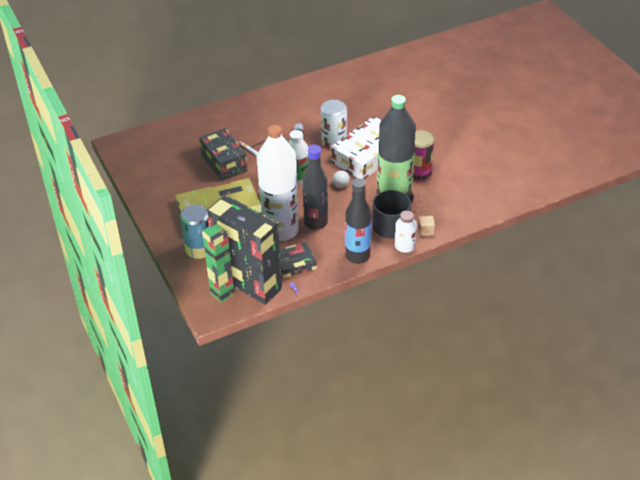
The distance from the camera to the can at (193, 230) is 242cm.
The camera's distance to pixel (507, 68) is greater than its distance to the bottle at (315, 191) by 55cm.
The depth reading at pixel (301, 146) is 260cm.
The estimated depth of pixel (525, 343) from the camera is 316cm.
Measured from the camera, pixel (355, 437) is 293cm away.
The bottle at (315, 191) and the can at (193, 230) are 30cm apart.
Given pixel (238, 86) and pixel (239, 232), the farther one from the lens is pixel (238, 86).
